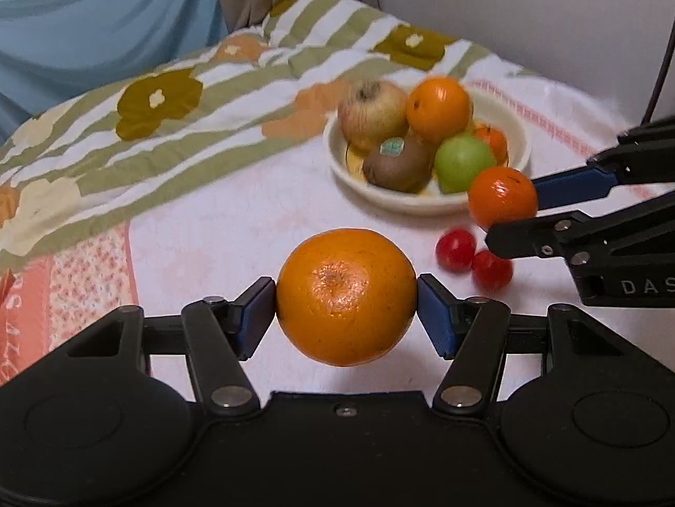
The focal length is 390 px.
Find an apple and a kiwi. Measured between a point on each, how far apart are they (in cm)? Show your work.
Apple: pixel (373, 114), depth ≈ 34.7 cm
Kiwi: pixel (398, 163), depth ≈ 31.9 cm
Gap across the image ≈ 5.1 cm
Depth gap = 34.7 - 31.9 = 2.8 cm
Straight-line distance = sqrt(gap across the image^2 + depth gap^2) = sqrt(5.1^2 + 2.8^2) = 5.8 cm
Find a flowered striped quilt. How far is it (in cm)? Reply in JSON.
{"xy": [145, 126], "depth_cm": 84.2}
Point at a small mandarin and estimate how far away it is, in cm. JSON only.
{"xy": [492, 140], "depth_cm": 33.9}
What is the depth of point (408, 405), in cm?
6.1
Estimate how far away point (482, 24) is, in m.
1.099
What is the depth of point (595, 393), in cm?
5.4
